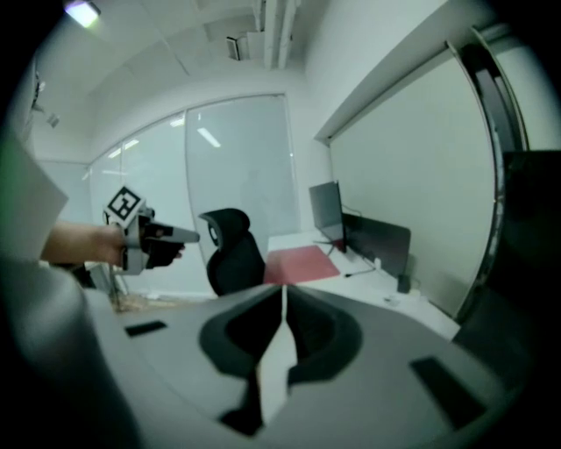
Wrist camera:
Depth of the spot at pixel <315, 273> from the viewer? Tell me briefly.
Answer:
Maybe 65 cm.
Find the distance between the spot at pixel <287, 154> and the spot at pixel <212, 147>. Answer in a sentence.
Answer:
My estimate is 83 cm.
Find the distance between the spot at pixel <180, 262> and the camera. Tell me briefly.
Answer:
Looks like 140 cm.
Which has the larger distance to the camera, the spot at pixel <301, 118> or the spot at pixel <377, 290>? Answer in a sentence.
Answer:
It would be the spot at pixel <301, 118>.
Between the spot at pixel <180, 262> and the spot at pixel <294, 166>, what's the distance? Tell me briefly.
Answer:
Somewhere around 183 cm.
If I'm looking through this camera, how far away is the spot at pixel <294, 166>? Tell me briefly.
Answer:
About 135 cm.
